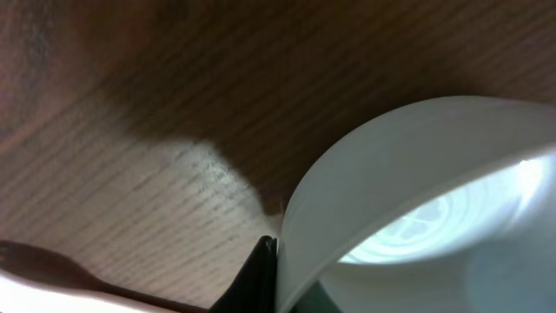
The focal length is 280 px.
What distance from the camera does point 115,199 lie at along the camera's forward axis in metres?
0.095

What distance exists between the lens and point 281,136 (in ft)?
0.286

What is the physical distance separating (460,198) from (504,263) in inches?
1.42

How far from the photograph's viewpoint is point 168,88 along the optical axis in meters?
0.077

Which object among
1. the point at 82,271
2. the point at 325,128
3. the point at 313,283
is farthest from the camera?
the point at 82,271

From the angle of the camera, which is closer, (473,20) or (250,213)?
(473,20)

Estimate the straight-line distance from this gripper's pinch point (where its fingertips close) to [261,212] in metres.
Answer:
0.017

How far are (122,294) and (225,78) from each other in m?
0.108

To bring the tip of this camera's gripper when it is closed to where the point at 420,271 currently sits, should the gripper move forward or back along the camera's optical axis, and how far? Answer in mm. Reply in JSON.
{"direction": "forward", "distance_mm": 23}

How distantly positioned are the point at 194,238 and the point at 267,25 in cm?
8.0

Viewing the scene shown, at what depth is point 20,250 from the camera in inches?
4.13

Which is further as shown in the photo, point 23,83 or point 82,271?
point 82,271

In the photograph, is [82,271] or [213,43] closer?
[213,43]

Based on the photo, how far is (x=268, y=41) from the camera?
0.238 feet

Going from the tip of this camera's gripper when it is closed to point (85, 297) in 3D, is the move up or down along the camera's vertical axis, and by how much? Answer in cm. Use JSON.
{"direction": "down", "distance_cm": 2.5}

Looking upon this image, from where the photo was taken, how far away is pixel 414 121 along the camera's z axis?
0.076m

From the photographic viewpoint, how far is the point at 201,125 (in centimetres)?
8.3

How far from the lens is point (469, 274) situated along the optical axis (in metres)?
0.114

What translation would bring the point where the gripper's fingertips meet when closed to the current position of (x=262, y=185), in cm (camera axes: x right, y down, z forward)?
(-0.4, -2.4, 0.2)

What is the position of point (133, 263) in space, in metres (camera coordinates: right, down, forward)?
(-0.058, 0.044, 0.113)

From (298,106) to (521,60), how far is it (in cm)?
6.5

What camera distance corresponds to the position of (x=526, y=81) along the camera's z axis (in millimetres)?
83

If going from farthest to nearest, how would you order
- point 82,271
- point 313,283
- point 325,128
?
point 82,271 → point 325,128 → point 313,283

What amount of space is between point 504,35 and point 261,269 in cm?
9.1

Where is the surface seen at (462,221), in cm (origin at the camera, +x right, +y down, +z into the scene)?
(7.2, 2.5, 10.8)

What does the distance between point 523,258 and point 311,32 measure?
0.381ft

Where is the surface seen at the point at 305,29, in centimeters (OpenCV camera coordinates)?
(0.8, -3.2, 7.2)
